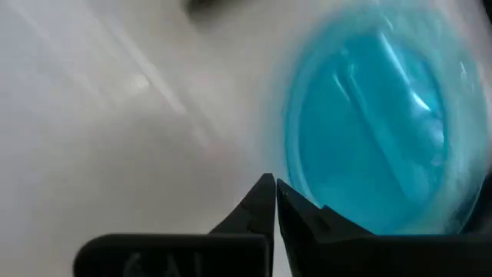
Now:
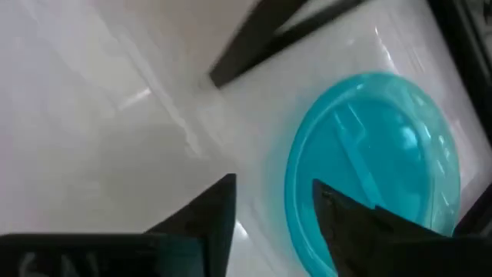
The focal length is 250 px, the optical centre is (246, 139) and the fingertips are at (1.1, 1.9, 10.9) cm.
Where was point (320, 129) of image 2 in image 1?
[317, 88]
